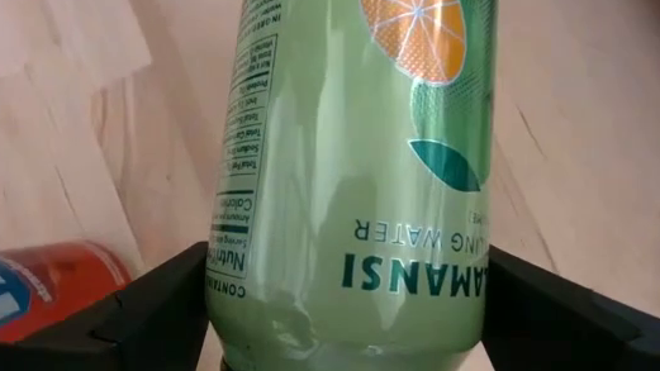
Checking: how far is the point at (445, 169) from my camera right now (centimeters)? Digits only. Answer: 8
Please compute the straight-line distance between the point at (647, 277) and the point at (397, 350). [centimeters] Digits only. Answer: 16
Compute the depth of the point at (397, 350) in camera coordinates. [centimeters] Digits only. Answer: 7
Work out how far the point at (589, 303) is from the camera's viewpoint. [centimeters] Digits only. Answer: 7
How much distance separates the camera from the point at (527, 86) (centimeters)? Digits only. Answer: 19
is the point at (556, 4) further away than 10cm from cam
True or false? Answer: True
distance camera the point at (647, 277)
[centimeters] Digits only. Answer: 18
